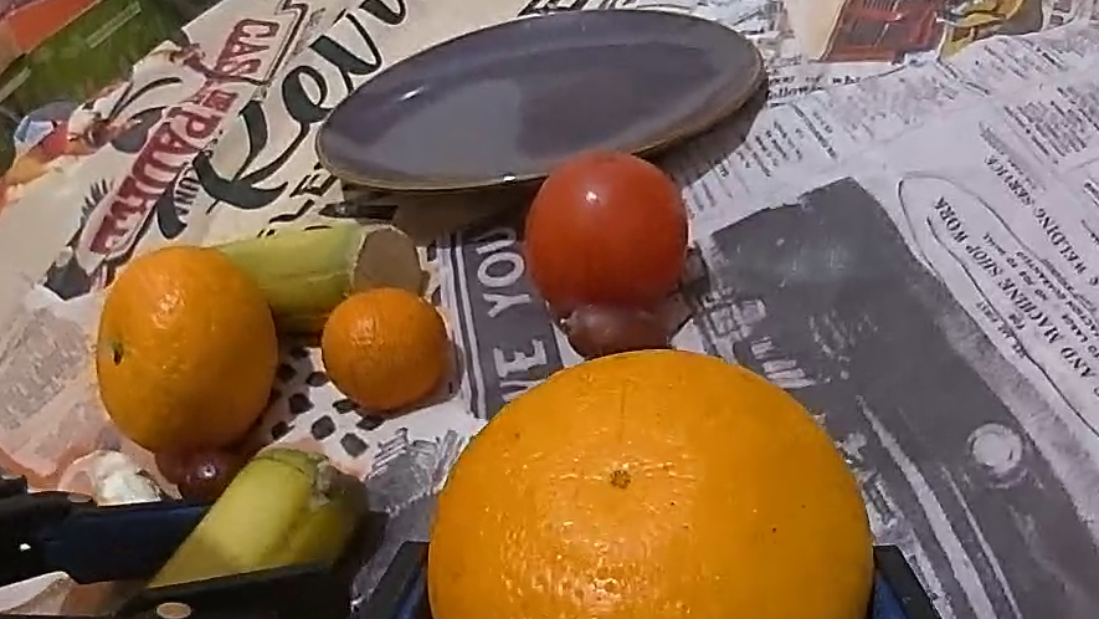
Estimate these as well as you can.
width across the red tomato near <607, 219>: 5 cm
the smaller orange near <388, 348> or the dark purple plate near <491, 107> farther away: The dark purple plate
